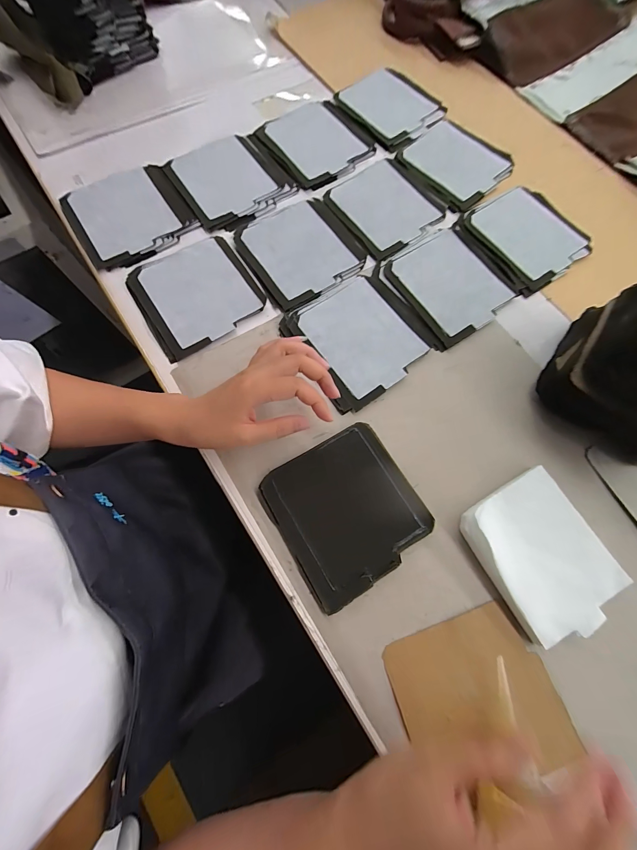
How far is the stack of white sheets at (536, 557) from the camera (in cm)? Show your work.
Opposite edges: (498, 488), (596, 631)
Actual size ≈ 16.5 cm
Size in the image = √((596 - 498)² + (631 - 488)²) = 173 px
Focal length ≈ 330 px
Distance = focal length · actual size / size in the image = 330 · 16.5 / 173 = 31.5 cm
